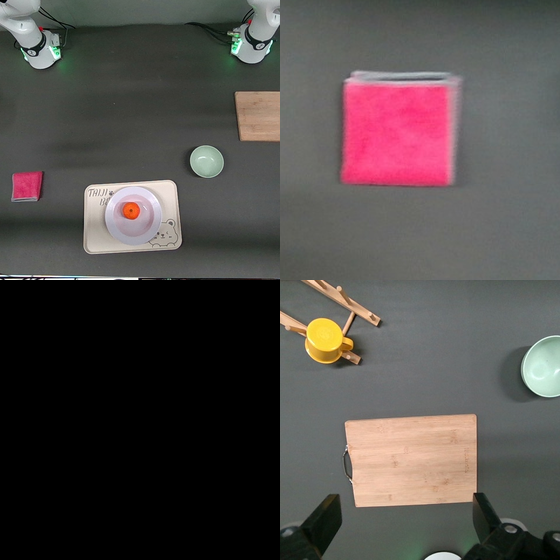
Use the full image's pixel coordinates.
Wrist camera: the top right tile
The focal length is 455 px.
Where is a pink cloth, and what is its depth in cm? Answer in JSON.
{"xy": [397, 132], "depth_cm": 49.1}
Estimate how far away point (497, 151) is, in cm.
50.0
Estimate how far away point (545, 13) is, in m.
0.464
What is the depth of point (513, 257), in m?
0.524
